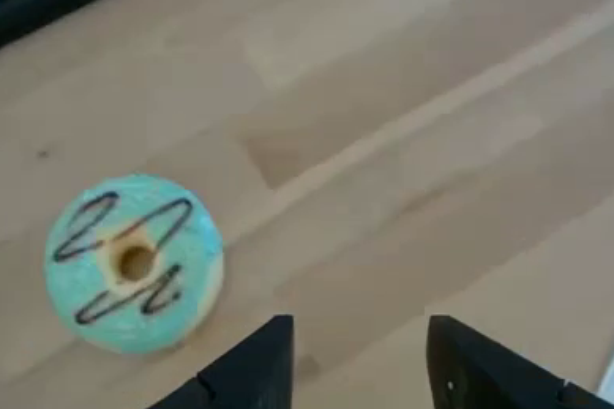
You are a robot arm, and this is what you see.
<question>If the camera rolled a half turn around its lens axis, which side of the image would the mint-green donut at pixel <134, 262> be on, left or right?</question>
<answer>right</answer>
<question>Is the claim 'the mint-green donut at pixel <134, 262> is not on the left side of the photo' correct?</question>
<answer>no</answer>
